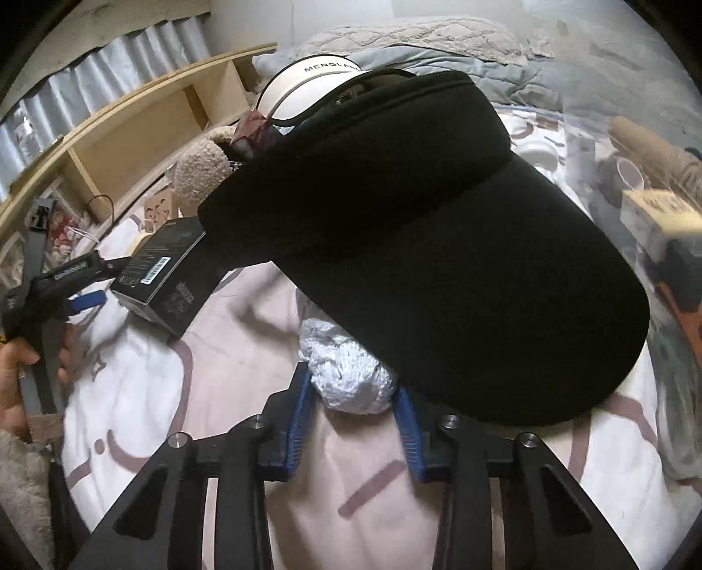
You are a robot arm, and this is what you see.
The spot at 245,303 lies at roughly 17.6 centimeters from the camera.
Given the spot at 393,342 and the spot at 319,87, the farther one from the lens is the spot at 319,87.
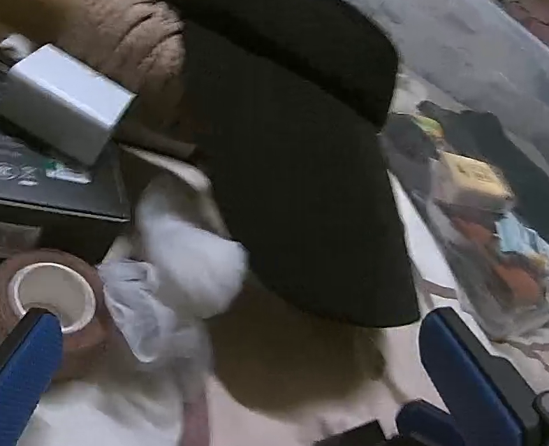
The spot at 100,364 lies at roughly 14.4 centimeters from the camera.
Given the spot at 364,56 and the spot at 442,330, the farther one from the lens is the spot at 364,56.
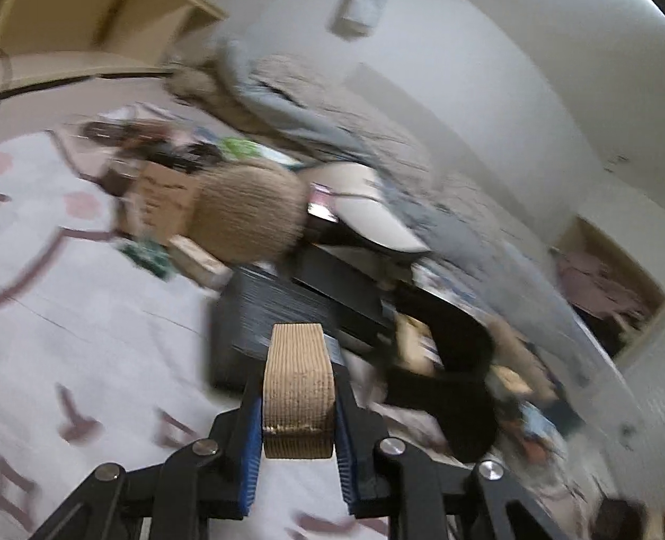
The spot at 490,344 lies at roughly 33.2 centimeters from the camera.
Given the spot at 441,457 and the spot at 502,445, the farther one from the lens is the spot at 502,445.
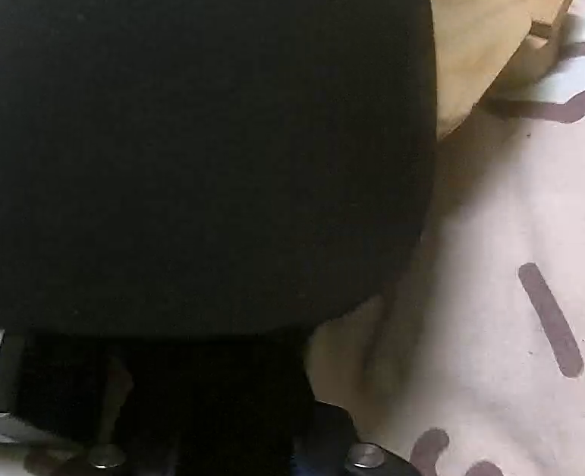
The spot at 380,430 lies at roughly 11.2 centimeters from the camera.
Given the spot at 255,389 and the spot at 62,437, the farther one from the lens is the spot at 62,437.
